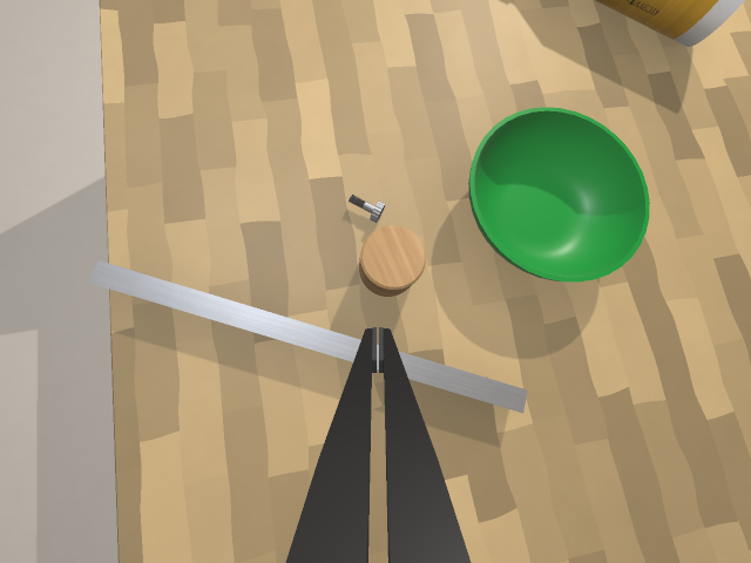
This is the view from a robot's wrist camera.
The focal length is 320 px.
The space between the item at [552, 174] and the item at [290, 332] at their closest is 70 mm.
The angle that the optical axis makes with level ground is 79°.
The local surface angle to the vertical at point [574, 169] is 52°.
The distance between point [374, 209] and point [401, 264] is 50 mm.
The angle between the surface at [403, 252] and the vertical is 90°.
